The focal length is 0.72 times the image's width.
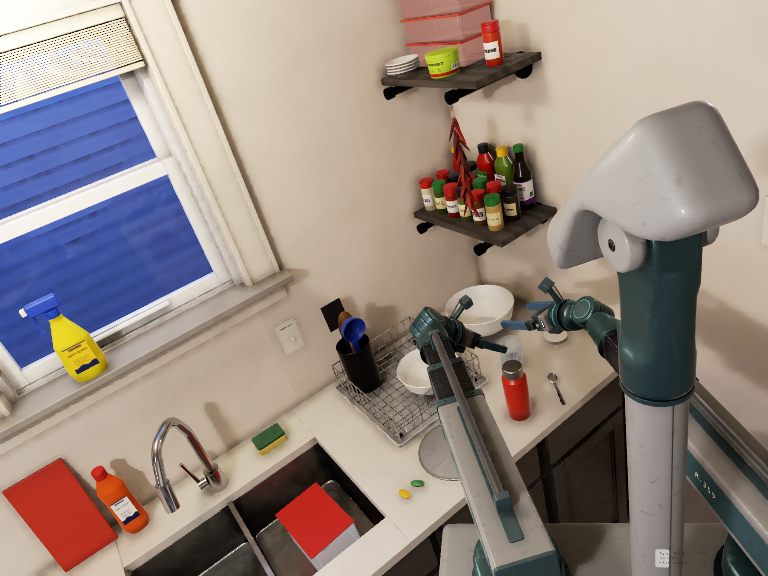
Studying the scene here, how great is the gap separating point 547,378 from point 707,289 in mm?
514

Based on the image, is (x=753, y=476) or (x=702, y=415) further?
(x=702, y=415)

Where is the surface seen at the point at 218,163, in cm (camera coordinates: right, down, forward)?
(-43.7, -32.9, 146.8)

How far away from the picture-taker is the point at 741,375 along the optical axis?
1.429 m

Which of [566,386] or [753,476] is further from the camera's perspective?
[566,386]

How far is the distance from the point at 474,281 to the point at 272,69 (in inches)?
43.54

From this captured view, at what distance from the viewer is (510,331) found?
1930mm

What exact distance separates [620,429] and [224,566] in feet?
4.331

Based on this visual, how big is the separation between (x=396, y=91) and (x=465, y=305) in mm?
716

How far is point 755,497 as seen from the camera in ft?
2.311

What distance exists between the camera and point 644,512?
1.818ft

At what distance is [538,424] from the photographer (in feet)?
5.101

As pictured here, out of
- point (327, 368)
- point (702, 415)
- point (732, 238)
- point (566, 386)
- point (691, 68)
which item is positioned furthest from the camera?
point (327, 368)

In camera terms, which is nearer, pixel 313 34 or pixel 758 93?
pixel 758 93

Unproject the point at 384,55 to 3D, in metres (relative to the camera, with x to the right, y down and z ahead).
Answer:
(0.002, -0.696, 1.664)

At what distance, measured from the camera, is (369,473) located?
1.559 meters

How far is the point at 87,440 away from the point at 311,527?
65.7cm

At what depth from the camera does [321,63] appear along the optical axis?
156.1cm

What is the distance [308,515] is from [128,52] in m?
1.283

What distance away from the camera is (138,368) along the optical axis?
1520mm

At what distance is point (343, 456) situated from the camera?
64.44 inches

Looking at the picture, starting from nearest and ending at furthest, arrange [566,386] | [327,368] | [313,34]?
[313,34] < [566,386] < [327,368]

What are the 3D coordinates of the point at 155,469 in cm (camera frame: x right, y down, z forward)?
(-56.2, 44.6, 136.7)
